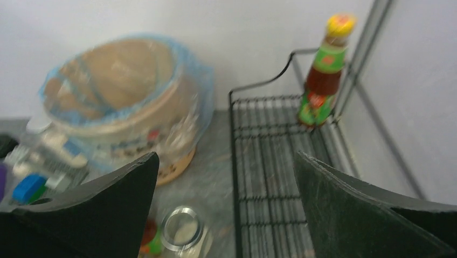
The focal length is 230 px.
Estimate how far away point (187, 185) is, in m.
0.529
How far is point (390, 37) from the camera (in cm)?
42.7
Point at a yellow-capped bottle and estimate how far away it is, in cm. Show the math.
Pixel: (324, 75)
Opposite edges: (312, 65), (340, 73)
Apparent span = sqrt((340 - 312)^2 + (73 - 65)^2) = 29 px
Physical span ≈ 4.1 cm
Depth = focal length * physical span / apparent span = 230 * 4.1 / 29 = 32.5 cm
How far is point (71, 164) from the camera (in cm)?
57.1
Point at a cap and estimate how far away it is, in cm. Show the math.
Pixel: (341, 21)
Opposite edges: (327, 24), (354, 24)
Apparent span = 354 - 327 = 27 px
Physical span ≈ 3.3 cm
Depth = focal length * physical span / apparent span = 230 * 3.3 / 27 = 28.1 cm
